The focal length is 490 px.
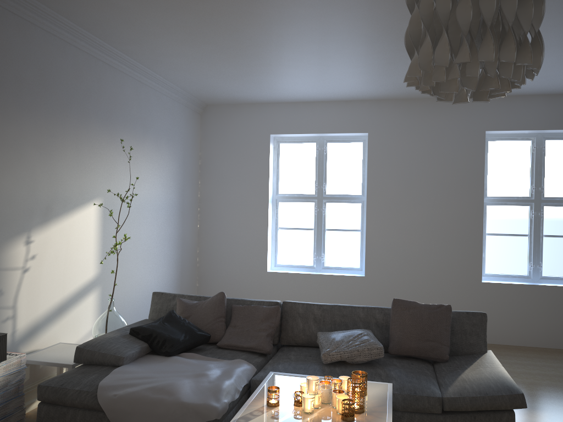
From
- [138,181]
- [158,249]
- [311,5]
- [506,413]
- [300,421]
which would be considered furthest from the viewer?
[158,249]

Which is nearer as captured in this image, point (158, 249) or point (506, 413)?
point (506, 413)

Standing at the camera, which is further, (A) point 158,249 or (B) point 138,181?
(A) point 158,249

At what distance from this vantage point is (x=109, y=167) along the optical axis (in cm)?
430

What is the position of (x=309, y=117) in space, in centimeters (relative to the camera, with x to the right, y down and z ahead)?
(34, -124, 596)

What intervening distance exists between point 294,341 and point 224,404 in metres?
1.16

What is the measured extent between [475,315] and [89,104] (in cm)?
340

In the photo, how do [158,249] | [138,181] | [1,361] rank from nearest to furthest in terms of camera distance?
1. [1,361]
2. [138,181]
3. [158,249]

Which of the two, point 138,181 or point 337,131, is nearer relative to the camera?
point 138,181

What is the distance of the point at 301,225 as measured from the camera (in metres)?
6.24

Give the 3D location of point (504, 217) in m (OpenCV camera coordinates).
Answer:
(2.61, -0.01, 5.70)

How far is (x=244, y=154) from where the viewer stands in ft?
20.2

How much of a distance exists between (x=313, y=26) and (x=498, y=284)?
11.9ft

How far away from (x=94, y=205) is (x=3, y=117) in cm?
113

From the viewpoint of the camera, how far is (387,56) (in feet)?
13.8

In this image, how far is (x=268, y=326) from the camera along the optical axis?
3.53 m

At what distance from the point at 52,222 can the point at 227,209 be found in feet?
9.16

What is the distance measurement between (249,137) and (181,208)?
124 centimetres

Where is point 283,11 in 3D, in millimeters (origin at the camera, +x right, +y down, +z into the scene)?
(17, -1418, 3338)

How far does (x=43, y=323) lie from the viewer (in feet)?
11.6

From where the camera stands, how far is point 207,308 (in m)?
3.69

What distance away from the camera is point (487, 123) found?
5504mm

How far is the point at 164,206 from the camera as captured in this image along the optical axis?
5.34 m
